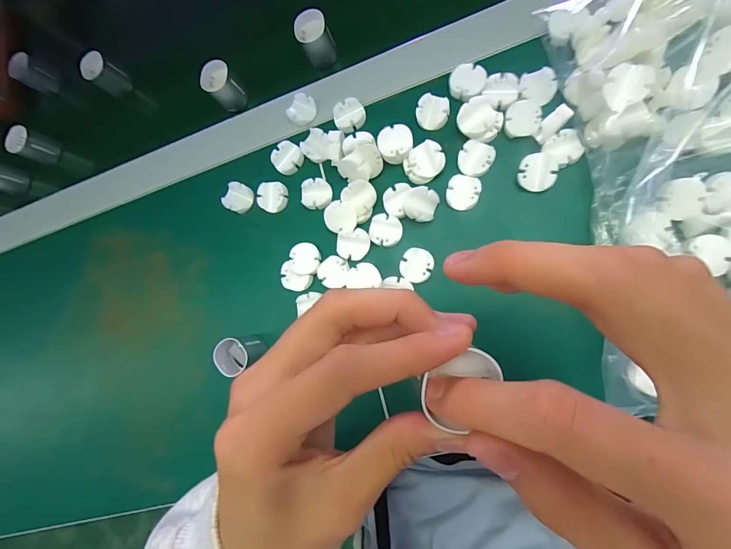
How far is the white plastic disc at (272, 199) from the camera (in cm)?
31.8
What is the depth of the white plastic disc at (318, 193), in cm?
31.0
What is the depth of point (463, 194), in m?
0.28
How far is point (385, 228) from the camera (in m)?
0.29
